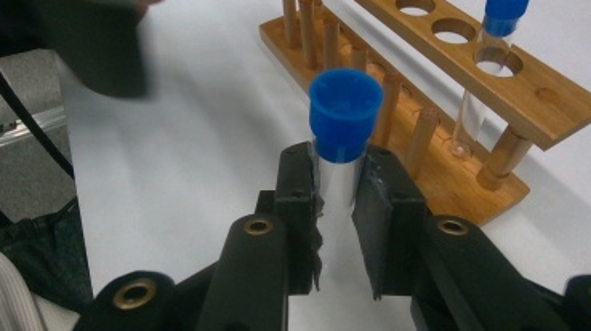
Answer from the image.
Give me a length estimate for the blue cap. Roughly is fine.
Answer:
2 cm.
Need depth of the blue cap from the camera. Roughly is fine.
Answer:
6 cm.
